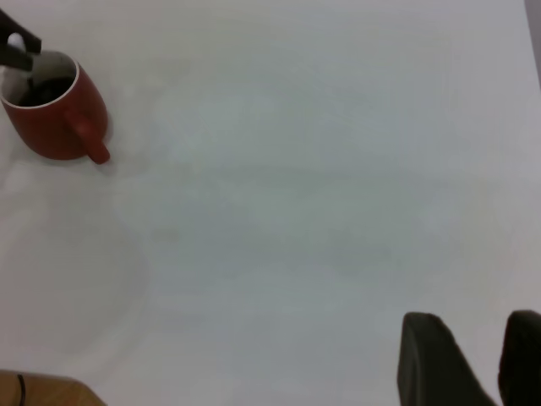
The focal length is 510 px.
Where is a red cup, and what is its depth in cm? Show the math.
Pixel: (64, 128)
Endpoints: (19, 134), (99, 94)
Span in the image = sqrt((99 - 19)**2 + (134 - 94)**2) = 89 px
Physical span ~ 9.0 cm
Distance from the camera = focal length * physical span / span in the image = 510 * 9.0 / 89 = 51.6 cm
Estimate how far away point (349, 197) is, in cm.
54.5
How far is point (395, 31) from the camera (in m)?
0.664
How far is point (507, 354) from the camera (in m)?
0.125
